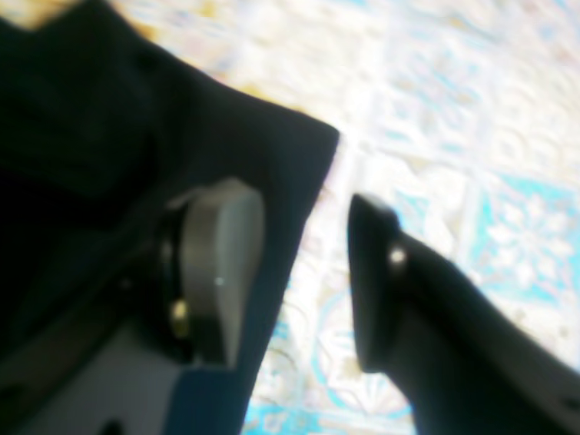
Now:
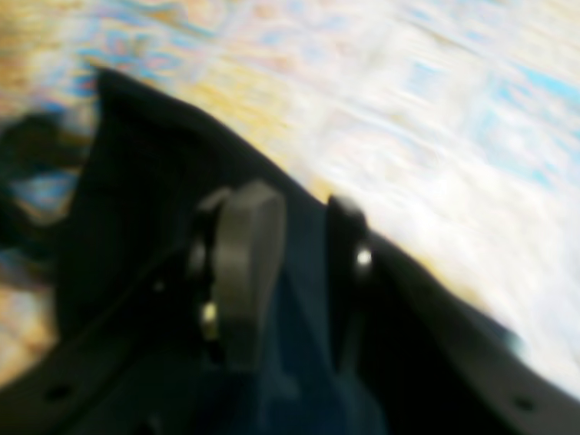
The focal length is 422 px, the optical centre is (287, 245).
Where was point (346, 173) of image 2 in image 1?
[179, 26]
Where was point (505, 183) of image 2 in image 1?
[340, 20]
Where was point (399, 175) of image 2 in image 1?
[234, 23]
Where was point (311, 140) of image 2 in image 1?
out of view
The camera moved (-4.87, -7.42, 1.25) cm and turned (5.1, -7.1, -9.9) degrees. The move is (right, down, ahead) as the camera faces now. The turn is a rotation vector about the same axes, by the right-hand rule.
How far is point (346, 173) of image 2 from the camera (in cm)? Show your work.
In image 1: (179, 26)
Lens distortion: small
Corrected for the turn = (179, 26) rotated by (-5.1, 7.1, 9.9) degrees = (270, 65)
Parallax in y = 65 - 173 = -108 px
Pixels from centre = 65 - 245 = -180 px
Depth = (focal length × move down - pixels from centre × move ahead) / parallax = (422 × (-7.42) - (-180) × 1.25) / (-108) = (-3131.24 - (-225)) / (-108) = -2906.24 / (-108) = 26.9 cm
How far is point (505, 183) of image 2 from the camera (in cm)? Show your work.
In image 1: (340, 20)
Lens distortion: small
Corrected for the turn = (340, 20) rotated by (-5.1, 7.1, 9.9) degrees = (425, 77)
Parallax in y = 77 - 183 = -106 px
Pixels from centre = 77 - 245 = -168 px
Depth = (focal length × move down - pixels from centre × move ahead) / parallax = (422 × (-7.42) - (-168) × 1.25) / (-106) = (-3131.24 - (-210)) / (-106) = -2921.24 / (-106) = 27.6 cm
